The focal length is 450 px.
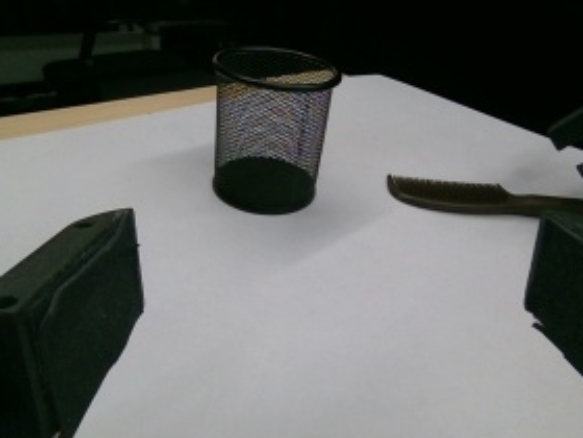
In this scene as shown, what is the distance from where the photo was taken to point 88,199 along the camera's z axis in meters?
0.330

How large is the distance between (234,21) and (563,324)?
50.54 inches

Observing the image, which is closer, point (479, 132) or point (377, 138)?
point (377, 138)

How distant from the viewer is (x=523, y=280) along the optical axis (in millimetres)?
312

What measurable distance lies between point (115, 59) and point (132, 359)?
1.260 metres

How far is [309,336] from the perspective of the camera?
0.245 meters

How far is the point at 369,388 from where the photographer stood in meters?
0.221

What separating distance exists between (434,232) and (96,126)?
1.052 ft

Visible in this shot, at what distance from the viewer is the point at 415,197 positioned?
378mm

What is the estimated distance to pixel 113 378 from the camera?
210 millimetres

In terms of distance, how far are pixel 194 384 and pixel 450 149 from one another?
39.1 cm

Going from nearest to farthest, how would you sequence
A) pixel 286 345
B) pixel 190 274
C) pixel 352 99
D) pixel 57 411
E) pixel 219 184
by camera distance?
pixel 57 411
pixel 286 345
pixel 190 274
pixel 219 184
pixel 352 99

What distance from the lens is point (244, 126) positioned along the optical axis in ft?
1.007

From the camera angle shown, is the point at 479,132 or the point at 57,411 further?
the point at 479,132

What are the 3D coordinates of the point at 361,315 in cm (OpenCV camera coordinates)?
(4.1, 5.7, 26.3)

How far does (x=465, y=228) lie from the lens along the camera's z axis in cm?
36.0

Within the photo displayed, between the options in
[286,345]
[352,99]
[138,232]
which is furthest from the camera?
[352,99]

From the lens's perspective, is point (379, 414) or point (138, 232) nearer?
point (379, 414)

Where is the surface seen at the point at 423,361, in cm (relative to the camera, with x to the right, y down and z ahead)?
(7.1, 7.7, 23.9)

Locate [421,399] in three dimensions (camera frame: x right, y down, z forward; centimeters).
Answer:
(6.5, 8.9, 21.9)

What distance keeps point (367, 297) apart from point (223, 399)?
111 mm

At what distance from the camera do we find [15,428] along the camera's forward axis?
66 millimetres

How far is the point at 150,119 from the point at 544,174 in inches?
16.24
